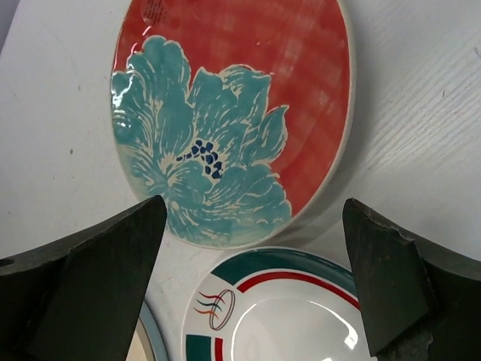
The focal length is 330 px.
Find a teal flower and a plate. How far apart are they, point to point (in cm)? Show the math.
Teal flower: pixel (197, 143), depth ≈ 25.7 cm
Plate: pixel (231, 83), depth ≈ 23.5 cm
Gap in the image plane ≈ 4.9 cm
Depth gap = 25.7 - 23.5 = 2.2 cm
Distance = √(gap in the image plane² + depth gap²) = √(4.9² + 2.2²) = 5.4 cm
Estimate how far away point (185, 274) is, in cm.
28.9
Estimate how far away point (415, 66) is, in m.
0.18
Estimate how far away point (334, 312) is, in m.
0.21
